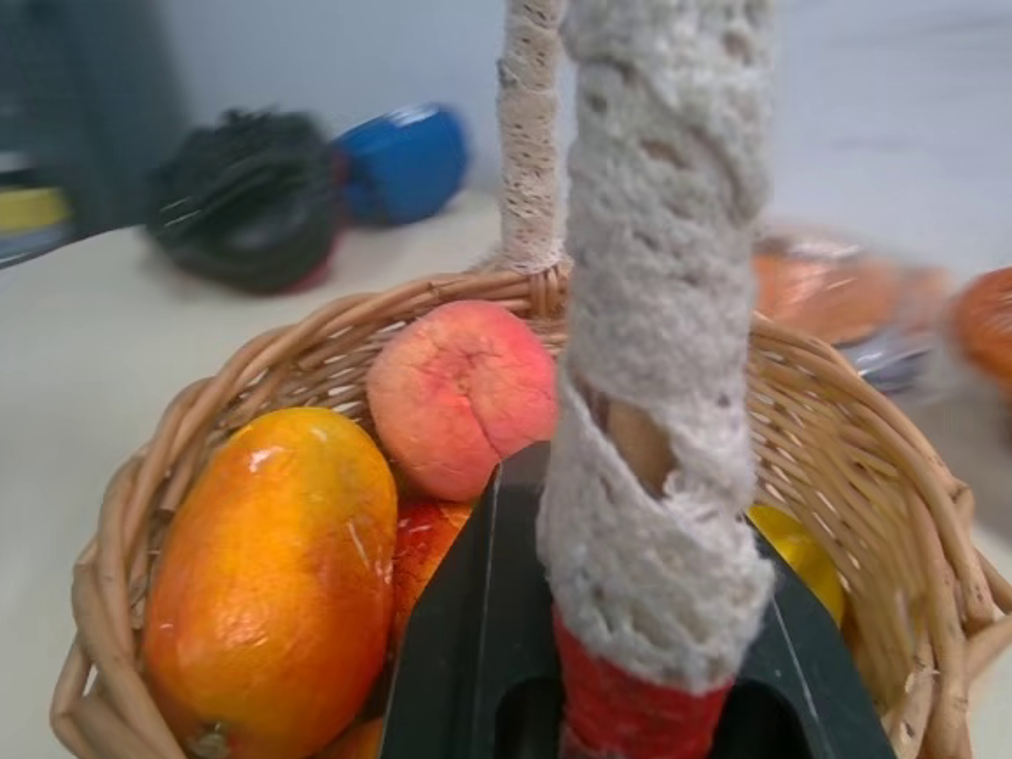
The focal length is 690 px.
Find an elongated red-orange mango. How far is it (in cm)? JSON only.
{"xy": [271, 584], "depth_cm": 15.3}
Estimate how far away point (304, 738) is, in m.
0.15
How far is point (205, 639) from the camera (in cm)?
14.5
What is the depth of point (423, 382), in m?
0.21
